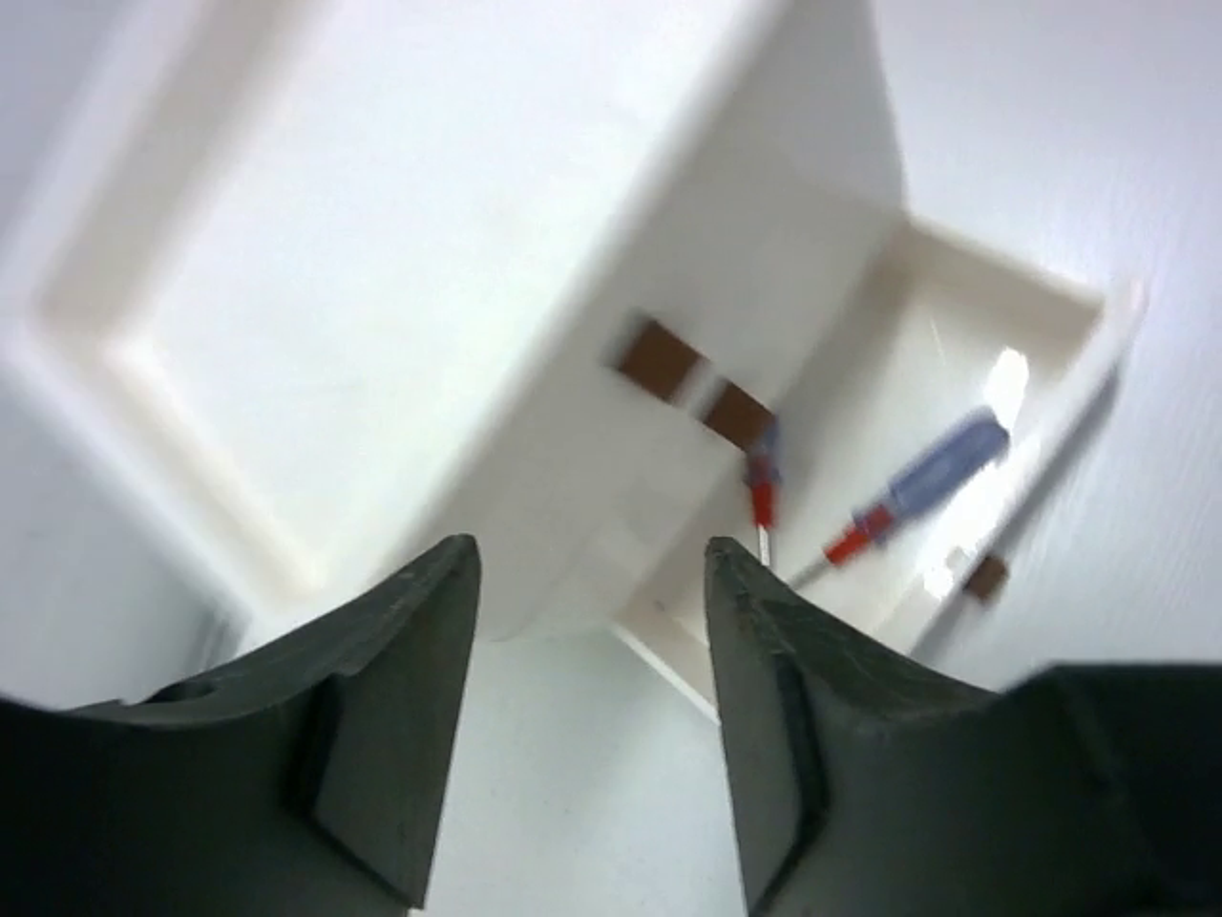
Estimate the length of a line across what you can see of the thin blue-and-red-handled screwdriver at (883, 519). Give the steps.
Physical size ≈ 12.1 cm
Endpoints: (811, 582), (996, 423)
Size in the image = √((996 − 811)² + (582 − 423)²) = 244 px
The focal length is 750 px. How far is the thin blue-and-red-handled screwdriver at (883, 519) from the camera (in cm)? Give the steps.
Distance = focal length × physical size / size in the image = 750 × 12.1 / 244 = 37.2 cm
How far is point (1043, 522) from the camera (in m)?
0.35
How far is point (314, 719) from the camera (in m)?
0.07
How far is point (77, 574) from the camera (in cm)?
53.1
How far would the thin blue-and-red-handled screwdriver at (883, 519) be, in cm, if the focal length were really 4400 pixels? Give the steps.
Distance = focal length × physical size / size in the image = 4400 × 12.1 / 244 = 218.2 cm
